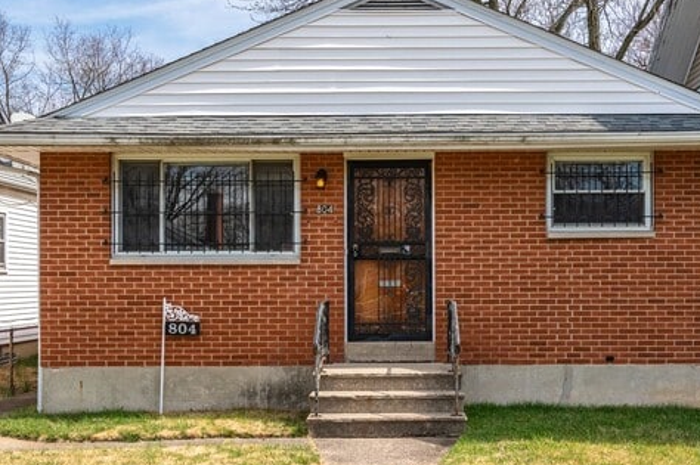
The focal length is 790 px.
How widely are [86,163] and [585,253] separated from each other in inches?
222

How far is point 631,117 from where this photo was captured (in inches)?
345

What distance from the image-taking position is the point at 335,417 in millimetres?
7775

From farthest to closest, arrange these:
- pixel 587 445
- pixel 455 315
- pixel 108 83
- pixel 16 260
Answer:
pixel 108 83, pixel 16 260, pixel 455 315, pixel 587 445

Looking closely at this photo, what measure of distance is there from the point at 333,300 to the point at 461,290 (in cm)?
143

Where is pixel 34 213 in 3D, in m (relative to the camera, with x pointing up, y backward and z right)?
(0.39, -16.39, -6.33)

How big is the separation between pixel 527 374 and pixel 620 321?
1192 millimetres

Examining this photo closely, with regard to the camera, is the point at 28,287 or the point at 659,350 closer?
the point at 659,350

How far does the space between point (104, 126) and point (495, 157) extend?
4.33 metres

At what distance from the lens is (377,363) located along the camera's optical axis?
8813 mm

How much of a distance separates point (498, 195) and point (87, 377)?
495cm

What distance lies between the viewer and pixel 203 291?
893cm

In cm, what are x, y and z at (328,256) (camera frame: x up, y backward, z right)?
(-26, -888, -23)

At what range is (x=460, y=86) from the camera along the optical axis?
923 cm

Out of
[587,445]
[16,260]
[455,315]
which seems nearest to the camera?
[587,445]

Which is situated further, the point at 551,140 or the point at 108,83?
the point at 108,83

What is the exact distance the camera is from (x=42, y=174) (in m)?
8.99

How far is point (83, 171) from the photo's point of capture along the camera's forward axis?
8.98 m

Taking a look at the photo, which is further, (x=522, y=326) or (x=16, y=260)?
(x=16, y=260)

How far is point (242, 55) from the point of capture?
940 centimetres

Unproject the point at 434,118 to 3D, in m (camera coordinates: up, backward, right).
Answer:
(1.30, -8.99, 0.97)

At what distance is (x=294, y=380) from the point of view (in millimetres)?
8801

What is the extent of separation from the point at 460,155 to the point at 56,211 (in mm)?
4502
